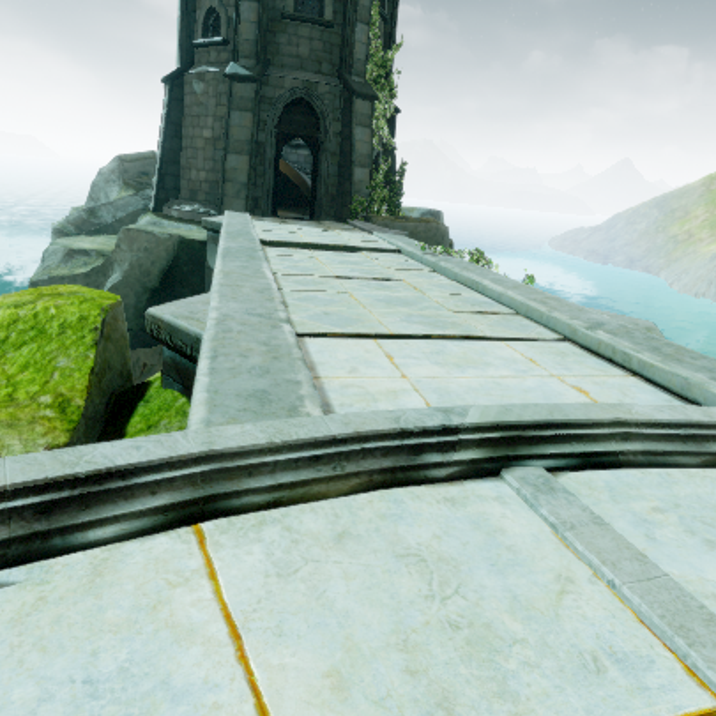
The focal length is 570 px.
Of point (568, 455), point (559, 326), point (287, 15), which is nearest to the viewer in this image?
point (568, 455)

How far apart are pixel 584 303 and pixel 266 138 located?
46596 mm

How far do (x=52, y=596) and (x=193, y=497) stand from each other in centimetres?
55

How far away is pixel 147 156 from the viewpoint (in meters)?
21.4

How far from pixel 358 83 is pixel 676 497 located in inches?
632

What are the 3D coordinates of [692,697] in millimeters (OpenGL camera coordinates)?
(951, -944, -1681)

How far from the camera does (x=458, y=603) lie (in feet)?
6.50

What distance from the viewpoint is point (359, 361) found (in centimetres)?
461

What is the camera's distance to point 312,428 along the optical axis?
273 cm

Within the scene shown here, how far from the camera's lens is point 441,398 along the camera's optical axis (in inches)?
156

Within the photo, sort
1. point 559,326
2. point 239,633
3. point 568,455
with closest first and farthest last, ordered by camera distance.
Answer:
1. point 239,633
2. point 568,455
3. point 559,326

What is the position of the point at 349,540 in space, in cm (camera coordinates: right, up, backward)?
(-2, -67, -227)

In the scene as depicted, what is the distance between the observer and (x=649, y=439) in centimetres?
310

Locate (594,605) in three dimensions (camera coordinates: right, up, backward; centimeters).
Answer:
(81, -83, -201)

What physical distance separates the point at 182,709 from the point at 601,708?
110 centimetres

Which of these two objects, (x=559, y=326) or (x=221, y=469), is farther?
(x=559, y=326)

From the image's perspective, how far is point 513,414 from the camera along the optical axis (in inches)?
120

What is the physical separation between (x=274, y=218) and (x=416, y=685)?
617 inches

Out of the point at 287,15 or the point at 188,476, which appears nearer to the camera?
the point at 188,476

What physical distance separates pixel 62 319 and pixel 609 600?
4.83 meters

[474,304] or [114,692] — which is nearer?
[114,692]

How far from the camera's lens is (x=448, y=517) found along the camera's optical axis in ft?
8.04

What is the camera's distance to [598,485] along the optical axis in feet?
9.14
